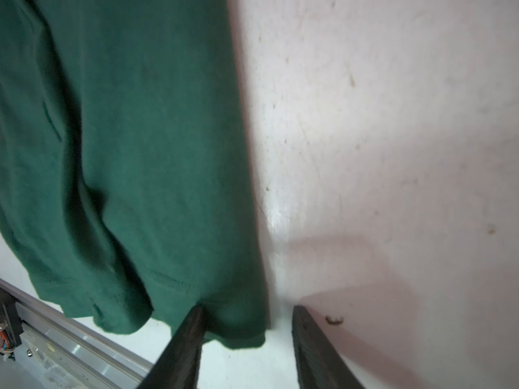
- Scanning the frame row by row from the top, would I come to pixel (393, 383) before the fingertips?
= no
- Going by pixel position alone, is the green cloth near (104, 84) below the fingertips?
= no
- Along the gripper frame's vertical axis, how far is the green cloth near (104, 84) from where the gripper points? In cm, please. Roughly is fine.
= up 8
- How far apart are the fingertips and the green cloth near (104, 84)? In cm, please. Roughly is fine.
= 11
